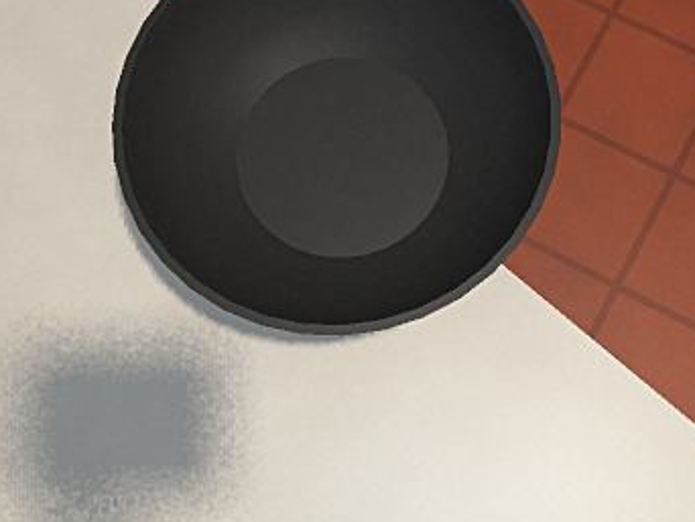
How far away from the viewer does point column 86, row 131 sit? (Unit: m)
0.286 metres
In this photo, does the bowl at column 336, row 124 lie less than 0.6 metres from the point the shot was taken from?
yes
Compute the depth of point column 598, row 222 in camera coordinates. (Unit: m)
0.267 metres
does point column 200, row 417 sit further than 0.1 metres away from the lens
yes
